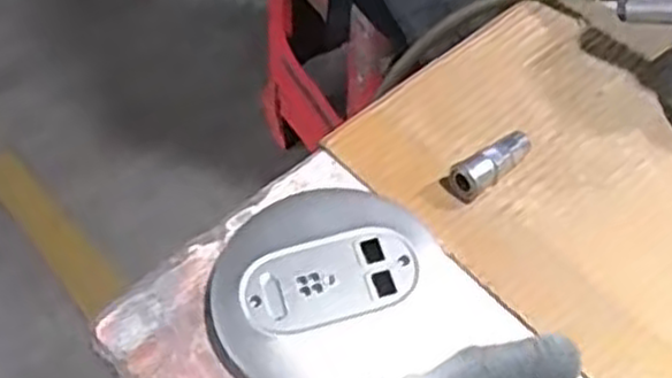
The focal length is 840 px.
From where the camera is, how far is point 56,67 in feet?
4.38

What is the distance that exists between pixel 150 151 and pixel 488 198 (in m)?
0.94

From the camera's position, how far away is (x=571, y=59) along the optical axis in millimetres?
580

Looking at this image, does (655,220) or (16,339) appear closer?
(655,220)

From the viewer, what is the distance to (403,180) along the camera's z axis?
0.53m

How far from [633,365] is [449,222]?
0.13m

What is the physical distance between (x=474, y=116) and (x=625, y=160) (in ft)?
0.33

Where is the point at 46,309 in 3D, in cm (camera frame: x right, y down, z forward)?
(-42.2, 17.6, 122.6)

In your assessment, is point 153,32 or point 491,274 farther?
point 153,32

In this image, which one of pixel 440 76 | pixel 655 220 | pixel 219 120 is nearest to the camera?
pixel 655 220

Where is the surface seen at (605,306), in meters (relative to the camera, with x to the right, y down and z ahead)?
(0.154, 0.067, 0.478)

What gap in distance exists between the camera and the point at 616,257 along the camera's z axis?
0.50m

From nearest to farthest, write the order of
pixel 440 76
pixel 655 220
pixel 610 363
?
pixel 610 363 → pixel 655 220 → pixel 440 76

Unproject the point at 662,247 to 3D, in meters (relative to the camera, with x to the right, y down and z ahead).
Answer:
(0.193, 0.035, 0.496)

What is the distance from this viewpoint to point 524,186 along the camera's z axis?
20.71 inches

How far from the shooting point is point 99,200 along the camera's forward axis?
1351mm

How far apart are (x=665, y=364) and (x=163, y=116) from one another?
3.477 feet

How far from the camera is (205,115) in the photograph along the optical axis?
1.39 meters

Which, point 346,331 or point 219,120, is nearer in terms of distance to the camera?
point 346,331

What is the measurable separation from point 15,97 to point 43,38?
157mm

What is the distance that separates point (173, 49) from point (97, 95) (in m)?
0.18

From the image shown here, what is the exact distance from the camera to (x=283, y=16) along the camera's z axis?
115.9 centimetres

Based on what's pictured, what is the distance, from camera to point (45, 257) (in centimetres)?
133.0
